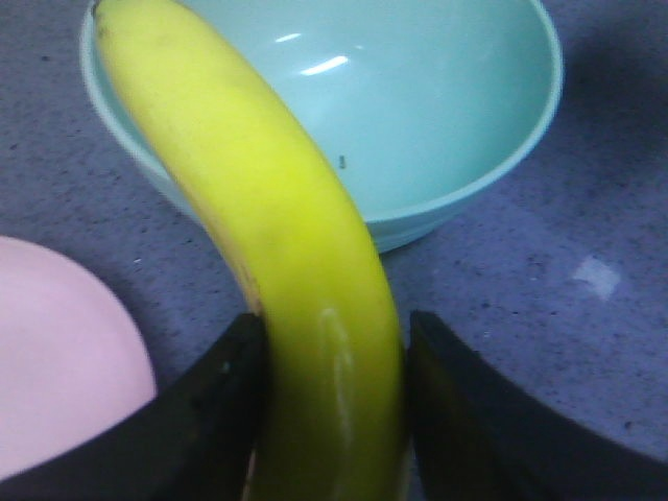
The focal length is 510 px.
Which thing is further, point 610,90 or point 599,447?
point 610,90

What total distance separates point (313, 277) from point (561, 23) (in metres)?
0.36

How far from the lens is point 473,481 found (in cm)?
7.1

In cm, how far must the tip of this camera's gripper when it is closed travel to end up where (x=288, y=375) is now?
1.0

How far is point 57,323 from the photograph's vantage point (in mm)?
223

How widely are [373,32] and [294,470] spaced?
257 mm

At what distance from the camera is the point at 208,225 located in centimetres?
13.9

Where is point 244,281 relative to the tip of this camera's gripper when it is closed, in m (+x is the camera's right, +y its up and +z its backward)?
(-0.022, 0.020, -0.014)

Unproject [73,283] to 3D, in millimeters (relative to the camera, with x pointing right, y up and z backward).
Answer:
(-111, -23, -220)

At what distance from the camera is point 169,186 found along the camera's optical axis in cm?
17.7

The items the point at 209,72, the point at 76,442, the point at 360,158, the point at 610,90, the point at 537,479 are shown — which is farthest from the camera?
the point at 610,90

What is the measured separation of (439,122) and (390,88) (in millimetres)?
40

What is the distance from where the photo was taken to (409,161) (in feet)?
0.94

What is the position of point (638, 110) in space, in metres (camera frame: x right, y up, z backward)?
(0.205, 0.081, -0.350)

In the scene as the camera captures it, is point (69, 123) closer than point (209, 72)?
No

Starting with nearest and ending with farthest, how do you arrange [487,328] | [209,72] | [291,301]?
[291,301]
[209,72]
[487,328]

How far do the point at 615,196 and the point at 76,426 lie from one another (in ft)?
1.00

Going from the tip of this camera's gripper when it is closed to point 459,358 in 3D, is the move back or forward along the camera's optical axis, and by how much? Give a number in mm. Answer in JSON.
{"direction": "back", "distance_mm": 25}

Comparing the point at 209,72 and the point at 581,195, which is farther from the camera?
the point at 581,195

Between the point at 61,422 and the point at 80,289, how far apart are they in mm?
53

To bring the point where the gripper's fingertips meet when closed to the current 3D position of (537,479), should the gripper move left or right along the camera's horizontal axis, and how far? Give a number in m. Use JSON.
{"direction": "right", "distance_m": 0.021}

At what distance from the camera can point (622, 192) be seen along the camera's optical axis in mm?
312

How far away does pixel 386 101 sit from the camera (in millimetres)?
306

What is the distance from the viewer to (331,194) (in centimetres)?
13.5

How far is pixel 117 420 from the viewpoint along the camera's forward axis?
0.20 metres

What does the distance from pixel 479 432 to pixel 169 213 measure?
0.23m

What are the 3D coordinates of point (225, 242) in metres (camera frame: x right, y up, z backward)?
(-0.028, -0.003, -0.133)
